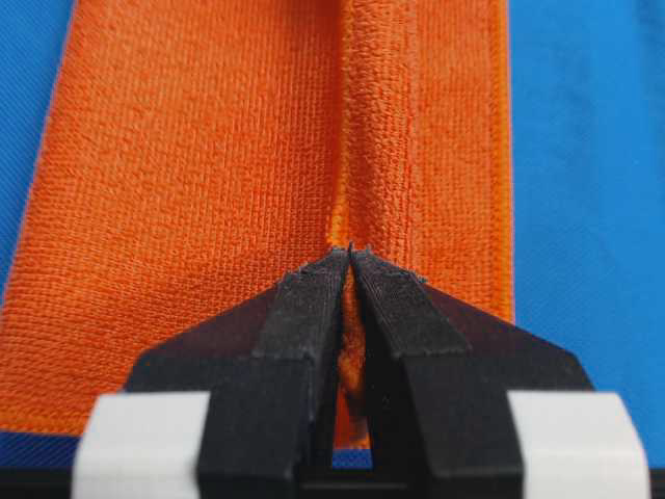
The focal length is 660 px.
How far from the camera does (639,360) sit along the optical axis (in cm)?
19.2

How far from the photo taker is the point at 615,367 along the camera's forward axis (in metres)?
0.191

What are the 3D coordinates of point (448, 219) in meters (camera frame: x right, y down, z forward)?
(0.037, -0.007, 0.190)

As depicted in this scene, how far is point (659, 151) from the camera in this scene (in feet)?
0.708

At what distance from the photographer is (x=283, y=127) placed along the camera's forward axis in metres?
0.194

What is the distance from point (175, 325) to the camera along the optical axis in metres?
0.179

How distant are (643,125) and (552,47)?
0.132 ft

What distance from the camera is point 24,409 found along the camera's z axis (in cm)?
17.1

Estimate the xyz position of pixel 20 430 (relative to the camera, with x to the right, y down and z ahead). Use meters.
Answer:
(-0.078, 0.048, 0.171)

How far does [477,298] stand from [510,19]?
10.3 cm

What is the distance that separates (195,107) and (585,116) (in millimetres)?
128

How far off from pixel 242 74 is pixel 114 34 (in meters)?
0.040

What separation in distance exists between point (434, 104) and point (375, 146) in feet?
0.109

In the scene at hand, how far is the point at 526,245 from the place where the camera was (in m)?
0.203

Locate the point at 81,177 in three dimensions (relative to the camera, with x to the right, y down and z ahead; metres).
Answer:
(-0.067, -0.019, 0.186)

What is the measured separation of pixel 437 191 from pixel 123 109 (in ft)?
0.310

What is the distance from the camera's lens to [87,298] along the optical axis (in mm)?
179

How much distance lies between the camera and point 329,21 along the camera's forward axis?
0.202 m
